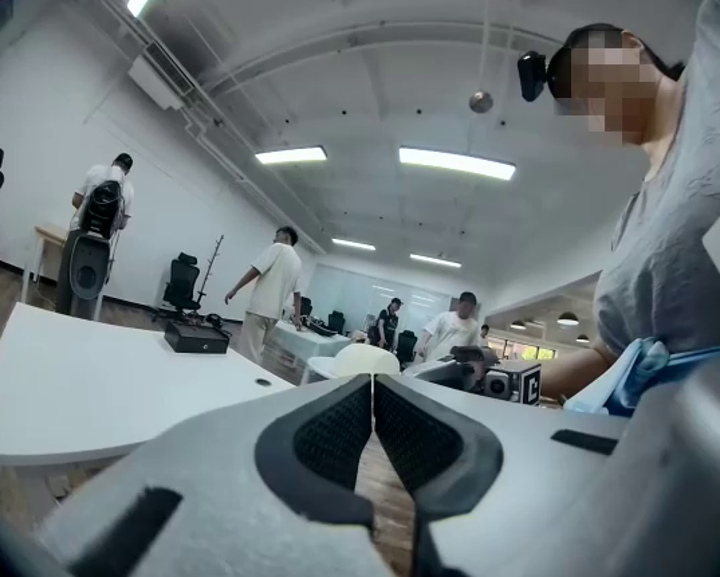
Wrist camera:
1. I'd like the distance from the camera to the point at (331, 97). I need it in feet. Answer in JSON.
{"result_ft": 6.3}
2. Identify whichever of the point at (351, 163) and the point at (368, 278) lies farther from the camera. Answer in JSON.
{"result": "point at (368, 278)"}
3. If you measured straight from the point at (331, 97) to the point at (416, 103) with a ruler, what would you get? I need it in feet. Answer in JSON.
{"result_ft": 3.5}
